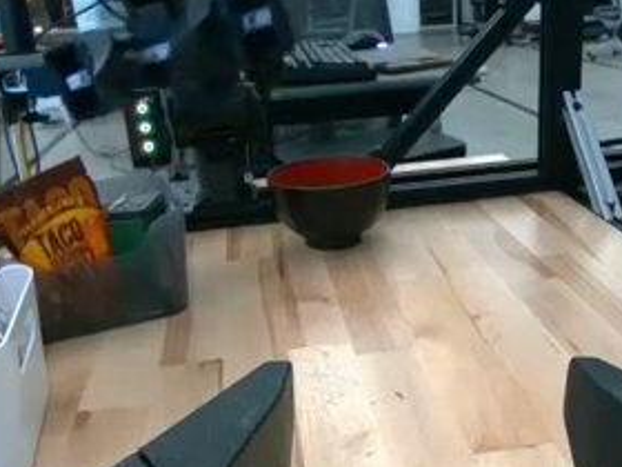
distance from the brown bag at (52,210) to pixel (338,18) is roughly 157.7 cm
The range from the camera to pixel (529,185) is 78.9 cm.
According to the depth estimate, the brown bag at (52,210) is 52.3 cm from the camera.
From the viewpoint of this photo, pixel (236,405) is 8.8 cm away.
